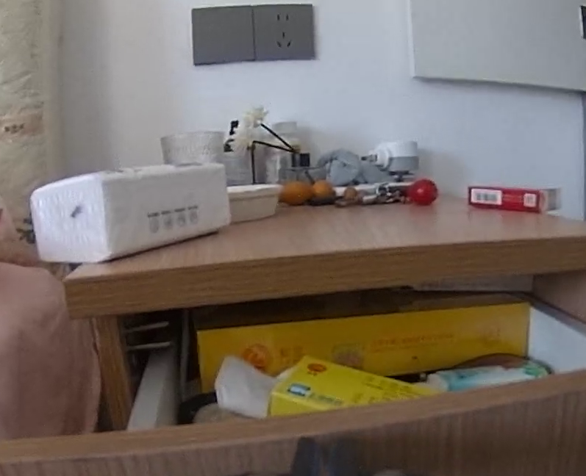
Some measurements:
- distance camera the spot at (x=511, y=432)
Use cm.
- 16.8 cm
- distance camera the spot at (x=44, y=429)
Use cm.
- 39.3 cm
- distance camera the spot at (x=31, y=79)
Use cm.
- 60.0 cm
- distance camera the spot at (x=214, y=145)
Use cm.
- 65.2 cm
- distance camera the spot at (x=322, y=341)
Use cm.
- 38.8 cm
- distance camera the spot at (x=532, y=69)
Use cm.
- 79.2 cm
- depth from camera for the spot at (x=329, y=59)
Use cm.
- 77.0 cm
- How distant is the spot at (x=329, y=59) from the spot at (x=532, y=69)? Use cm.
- 32.8 cm
